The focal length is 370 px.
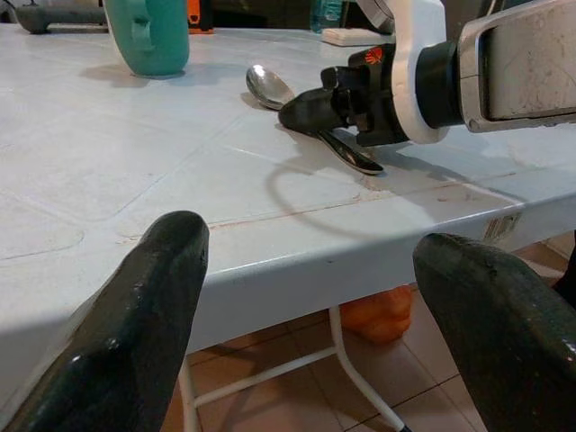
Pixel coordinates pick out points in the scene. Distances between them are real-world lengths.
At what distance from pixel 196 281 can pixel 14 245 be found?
0.363 feet

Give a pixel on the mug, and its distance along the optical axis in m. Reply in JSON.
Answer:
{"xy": [146, 37], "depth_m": 0.347}

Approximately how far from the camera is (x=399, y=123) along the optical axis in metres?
0.222

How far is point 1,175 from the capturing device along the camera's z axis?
0.200m

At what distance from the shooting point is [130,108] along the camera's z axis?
307 millimetres

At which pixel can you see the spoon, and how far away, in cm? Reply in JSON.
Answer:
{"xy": [266, 85], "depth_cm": 32.4}

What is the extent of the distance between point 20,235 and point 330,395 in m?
0.838

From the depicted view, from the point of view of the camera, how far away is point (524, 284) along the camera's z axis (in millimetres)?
67

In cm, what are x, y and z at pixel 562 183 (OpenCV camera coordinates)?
(18.9, -2.2, 25.3)

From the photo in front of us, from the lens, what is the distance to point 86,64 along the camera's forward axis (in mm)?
425

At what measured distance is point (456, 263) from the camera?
83 mm

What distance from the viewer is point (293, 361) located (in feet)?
2.909

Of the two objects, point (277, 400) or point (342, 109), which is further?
point (277, 400)

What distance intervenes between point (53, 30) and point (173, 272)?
2.340 ft

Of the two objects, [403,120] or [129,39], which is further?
[129,39]

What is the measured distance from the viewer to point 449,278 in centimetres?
8.5

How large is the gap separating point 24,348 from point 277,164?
0.525 feet

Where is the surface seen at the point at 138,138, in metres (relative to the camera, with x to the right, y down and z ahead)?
(-0.107, -0.054, 0.255)

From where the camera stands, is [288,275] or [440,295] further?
[288,275]
